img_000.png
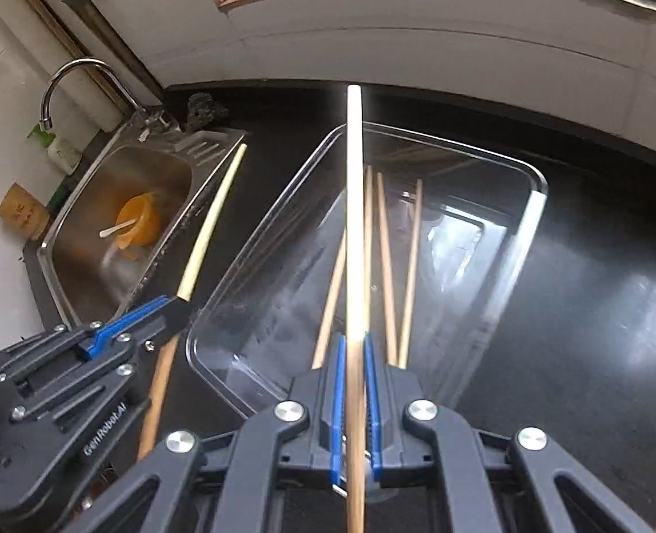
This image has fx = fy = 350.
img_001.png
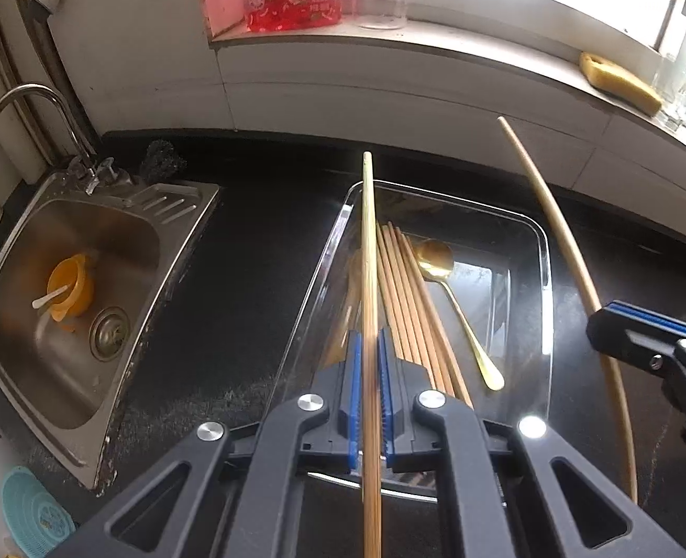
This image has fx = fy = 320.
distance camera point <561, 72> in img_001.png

22.5 cm

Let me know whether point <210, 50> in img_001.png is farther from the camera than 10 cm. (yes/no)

Yes

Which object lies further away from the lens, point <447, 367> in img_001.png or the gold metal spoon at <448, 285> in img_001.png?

The gold metal spoon at <448, 285> in img_001.png

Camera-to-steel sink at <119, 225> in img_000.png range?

69.1 cm

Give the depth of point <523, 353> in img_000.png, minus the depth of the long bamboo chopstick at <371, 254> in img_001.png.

8.1 cm

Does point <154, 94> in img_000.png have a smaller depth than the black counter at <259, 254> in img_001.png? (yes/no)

No

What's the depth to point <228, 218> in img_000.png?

40.0 cm

